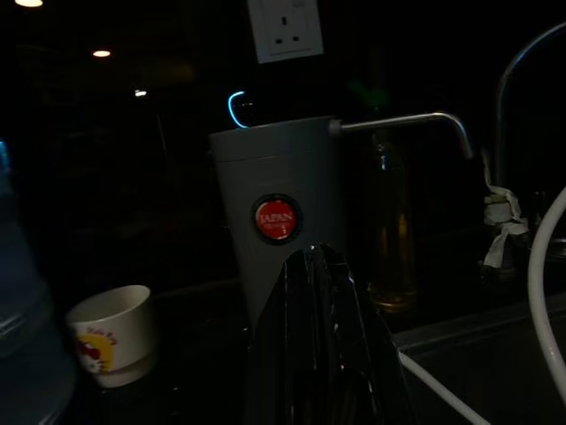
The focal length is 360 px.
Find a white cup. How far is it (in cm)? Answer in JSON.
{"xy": [112, 327], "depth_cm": 35.6}
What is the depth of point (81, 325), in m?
0.351
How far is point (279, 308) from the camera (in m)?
0.077
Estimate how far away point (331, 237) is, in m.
0.343
